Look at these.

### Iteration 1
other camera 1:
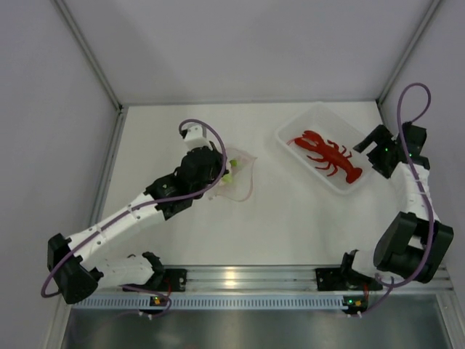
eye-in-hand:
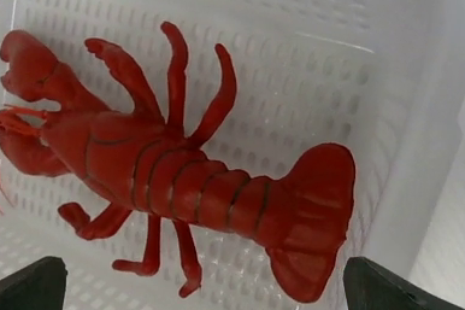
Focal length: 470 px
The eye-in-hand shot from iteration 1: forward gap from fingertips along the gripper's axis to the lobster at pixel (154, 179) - 3.1 inches

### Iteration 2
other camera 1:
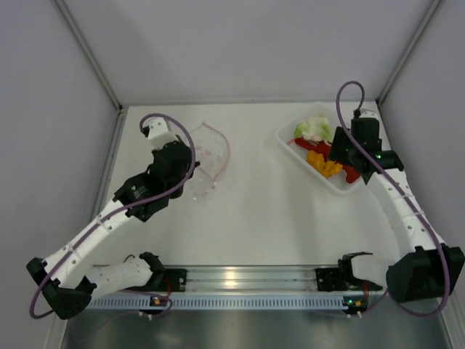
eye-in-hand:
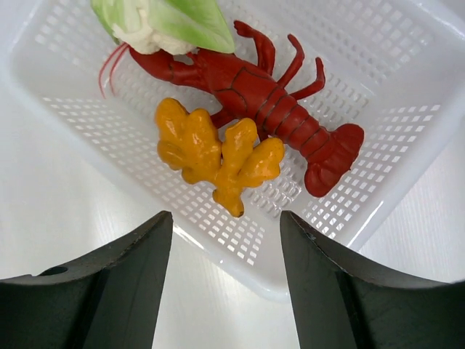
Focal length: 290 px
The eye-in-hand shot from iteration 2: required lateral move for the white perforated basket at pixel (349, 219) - Right
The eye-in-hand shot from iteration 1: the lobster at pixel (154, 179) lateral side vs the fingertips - Left
